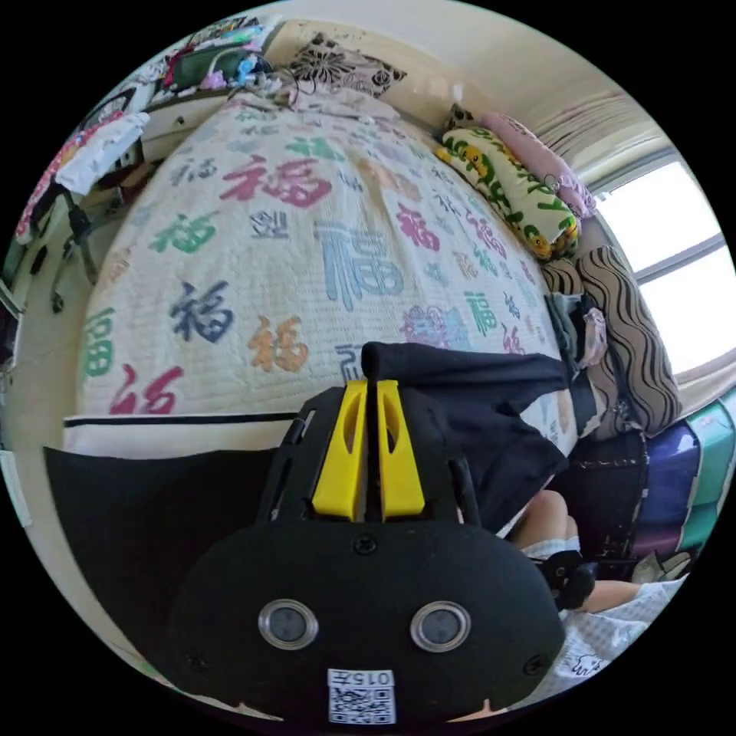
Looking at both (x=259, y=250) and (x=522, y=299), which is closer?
(x=259, y=250)

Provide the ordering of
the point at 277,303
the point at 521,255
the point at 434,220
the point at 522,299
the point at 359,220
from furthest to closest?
the point at 521,255 → the point at 522,299 → the point at 434,220 → the point at 359,220 → the point at 277,303

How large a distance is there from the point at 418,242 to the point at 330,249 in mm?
234

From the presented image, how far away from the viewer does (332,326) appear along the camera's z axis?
0.295 metres

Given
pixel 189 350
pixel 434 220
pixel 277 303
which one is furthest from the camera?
pixel 434 220

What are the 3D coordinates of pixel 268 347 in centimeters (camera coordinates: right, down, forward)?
(-13.0, -3.4, 25.0)

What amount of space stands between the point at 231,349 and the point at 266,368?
0.051 meters

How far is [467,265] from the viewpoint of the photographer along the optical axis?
522 mm

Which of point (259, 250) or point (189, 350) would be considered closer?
point (189, 350)

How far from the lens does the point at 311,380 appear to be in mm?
267

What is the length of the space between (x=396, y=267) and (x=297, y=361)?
0.269 m

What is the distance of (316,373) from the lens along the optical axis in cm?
27.1

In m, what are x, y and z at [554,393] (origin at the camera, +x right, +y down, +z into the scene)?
(0.706, 0.072, 0.655)

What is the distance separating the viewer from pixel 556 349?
791 mm

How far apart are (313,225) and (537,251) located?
1.458 m

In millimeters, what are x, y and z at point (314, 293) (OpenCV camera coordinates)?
(-84, -118, 293)

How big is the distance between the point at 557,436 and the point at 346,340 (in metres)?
0.861

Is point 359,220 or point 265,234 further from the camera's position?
point 359,220

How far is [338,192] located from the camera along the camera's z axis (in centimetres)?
36.9

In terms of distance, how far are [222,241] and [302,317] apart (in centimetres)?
18.8

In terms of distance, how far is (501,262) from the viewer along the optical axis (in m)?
0.668

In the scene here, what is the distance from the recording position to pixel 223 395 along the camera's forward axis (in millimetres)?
216

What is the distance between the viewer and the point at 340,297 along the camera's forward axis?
31.1cm
